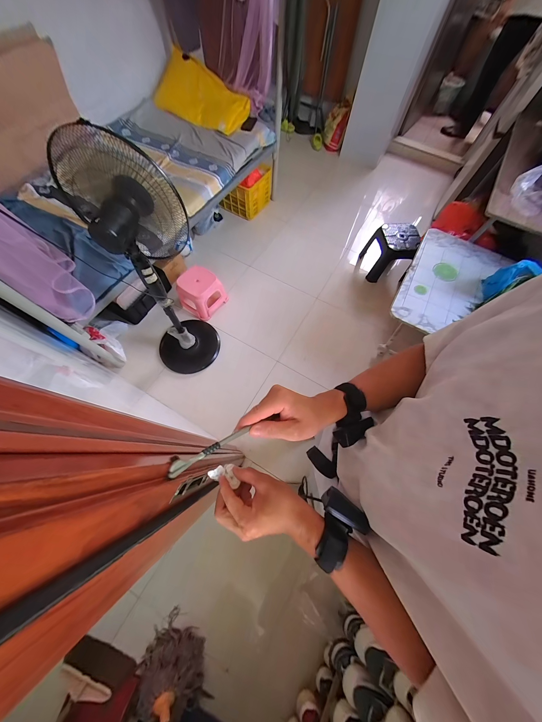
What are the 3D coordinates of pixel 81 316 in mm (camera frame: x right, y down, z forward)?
(-880, -207, 1060)

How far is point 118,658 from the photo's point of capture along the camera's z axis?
1019 mm

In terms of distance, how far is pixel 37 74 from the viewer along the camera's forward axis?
1038 millimetres

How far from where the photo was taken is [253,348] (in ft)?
5.122

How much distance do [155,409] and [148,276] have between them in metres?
0.798

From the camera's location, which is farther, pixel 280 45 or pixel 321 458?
pixel 280 45

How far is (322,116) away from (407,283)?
200.0 centimetres

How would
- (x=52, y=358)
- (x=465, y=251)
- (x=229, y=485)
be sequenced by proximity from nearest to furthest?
1. (x=229, y=485)
2. (x=52, y=358)
3. (x=465, y=251)

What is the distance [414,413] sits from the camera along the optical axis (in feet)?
0.940

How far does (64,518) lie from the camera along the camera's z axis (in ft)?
0.382

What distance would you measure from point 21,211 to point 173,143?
3.029 ft

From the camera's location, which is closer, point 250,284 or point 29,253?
point 29,253

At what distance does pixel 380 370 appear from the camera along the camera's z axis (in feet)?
1.290

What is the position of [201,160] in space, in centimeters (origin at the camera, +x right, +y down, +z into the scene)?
(-42.0, -121.0, 137.5)

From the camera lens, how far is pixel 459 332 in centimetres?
31.3

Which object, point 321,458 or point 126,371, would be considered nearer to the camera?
point 321,458

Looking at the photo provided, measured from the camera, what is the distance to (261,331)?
1590 millimetres

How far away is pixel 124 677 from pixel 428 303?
2.171 m

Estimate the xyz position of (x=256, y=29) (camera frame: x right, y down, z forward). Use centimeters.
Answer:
(-7.7, -179.4, 123.4)

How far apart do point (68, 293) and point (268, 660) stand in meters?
1.910

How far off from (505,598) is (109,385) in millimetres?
1516

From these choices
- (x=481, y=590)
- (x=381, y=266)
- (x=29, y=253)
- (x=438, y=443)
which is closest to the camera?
(x=481, y=590)

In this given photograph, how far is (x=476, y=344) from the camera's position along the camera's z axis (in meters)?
0.255
